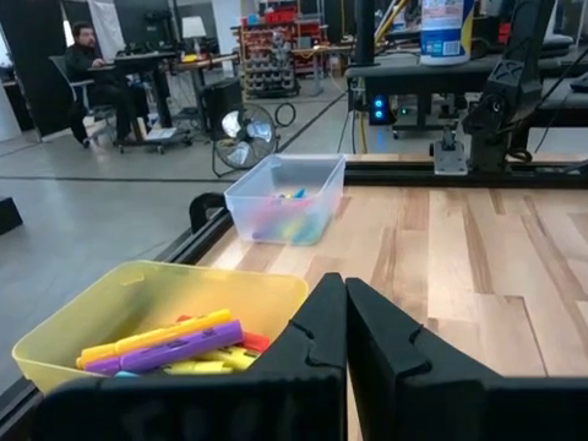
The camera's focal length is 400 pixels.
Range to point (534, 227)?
approx. 18.7 in
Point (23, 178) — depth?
approx. 149.5 in
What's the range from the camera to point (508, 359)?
approx. 11.8 in
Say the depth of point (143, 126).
approx. 166.2 in
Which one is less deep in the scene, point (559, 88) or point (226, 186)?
point (559, 88)
